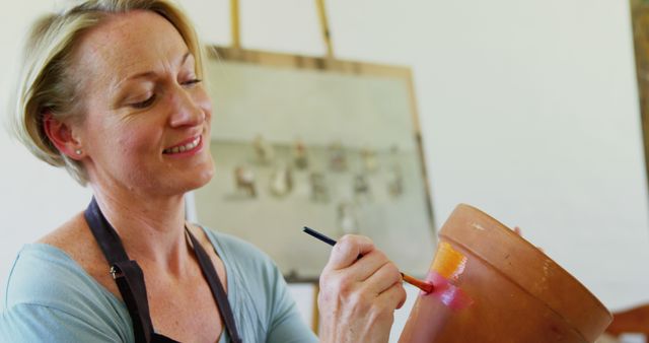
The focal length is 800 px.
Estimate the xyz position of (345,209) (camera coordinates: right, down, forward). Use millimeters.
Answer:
(69, 126, 2658)

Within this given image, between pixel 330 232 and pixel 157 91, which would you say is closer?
pixel 157 91

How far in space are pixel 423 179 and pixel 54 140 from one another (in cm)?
176

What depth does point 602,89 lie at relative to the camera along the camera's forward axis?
145 inches

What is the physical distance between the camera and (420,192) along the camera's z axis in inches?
113

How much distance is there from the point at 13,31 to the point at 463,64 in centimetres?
182

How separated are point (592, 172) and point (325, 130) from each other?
153cm

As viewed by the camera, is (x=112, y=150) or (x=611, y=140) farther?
(x=611, y=140)

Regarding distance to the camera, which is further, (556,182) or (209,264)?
(556,182)

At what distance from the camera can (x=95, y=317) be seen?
114 cm

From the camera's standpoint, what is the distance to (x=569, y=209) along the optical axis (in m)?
3.49

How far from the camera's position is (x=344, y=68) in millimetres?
2725

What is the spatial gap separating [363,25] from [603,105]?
55.0 inches

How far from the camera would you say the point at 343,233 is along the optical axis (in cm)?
265

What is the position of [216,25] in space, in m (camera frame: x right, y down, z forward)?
(-0.32, -0.44, 2.41)

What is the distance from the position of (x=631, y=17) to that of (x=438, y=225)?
160 centimetres

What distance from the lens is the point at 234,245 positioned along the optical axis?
1.54 m

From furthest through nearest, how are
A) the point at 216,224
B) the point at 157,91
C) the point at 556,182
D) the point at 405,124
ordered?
the point at 556,182 > the point at 405,124 > the point at 216,224 > the point at 157,91

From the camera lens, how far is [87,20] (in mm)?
1262

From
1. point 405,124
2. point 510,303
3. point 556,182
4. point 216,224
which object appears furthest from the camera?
point 556,182

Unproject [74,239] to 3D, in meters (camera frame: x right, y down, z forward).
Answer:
(-0.38, 0.10, 1.23)

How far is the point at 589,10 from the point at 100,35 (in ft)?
9.57

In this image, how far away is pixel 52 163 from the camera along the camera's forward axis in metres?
1.37
